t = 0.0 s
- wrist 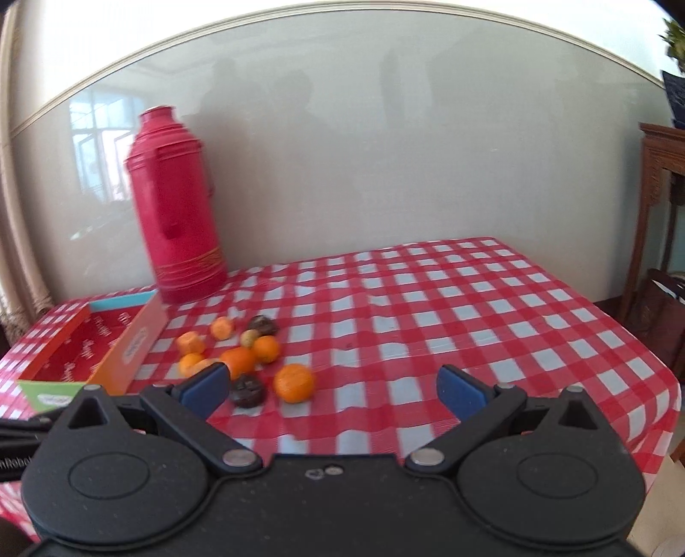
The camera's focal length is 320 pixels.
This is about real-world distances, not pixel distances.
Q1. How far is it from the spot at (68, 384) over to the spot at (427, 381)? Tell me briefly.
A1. About 39 cm apart.

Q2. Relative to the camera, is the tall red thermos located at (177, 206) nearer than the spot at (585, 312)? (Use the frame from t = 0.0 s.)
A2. no

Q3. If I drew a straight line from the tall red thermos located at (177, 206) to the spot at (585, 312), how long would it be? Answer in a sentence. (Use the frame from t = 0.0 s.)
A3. My estimate is 65 cm.

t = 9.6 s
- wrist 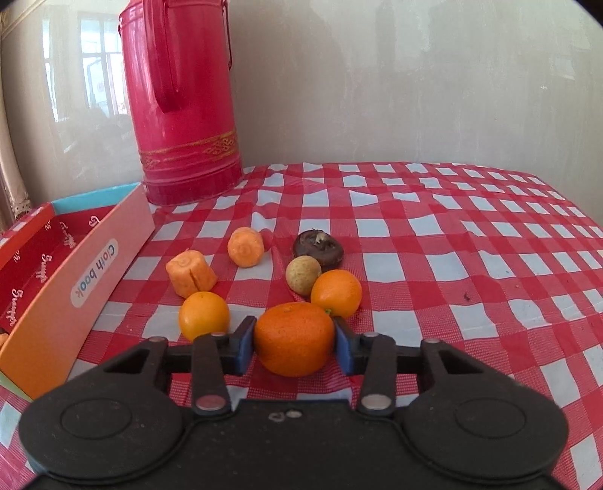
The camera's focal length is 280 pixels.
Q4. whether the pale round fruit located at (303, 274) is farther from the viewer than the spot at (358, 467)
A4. yes

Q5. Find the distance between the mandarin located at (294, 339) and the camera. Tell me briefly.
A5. 11 cm or so.

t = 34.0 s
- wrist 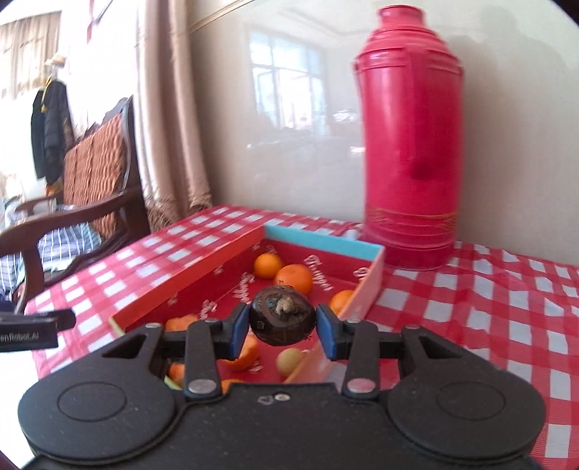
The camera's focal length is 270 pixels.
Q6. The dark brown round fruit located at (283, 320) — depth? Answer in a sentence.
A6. It's about 12 cm away.

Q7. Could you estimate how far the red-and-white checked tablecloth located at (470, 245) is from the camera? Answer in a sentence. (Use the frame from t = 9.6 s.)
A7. It's 23 cm away.

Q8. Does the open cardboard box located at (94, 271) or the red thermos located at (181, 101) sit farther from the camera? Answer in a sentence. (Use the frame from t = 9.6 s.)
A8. The red thermos sits farther back.

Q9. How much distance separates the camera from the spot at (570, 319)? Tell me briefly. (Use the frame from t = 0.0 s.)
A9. Roughly 34 cm from the viewpoint.

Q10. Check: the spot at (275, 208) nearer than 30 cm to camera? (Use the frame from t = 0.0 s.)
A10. no

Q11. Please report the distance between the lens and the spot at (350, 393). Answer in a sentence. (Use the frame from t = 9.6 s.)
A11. Its depth is about 13 cm.

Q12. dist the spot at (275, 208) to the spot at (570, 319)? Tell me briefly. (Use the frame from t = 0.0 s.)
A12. Close to 57 cm.

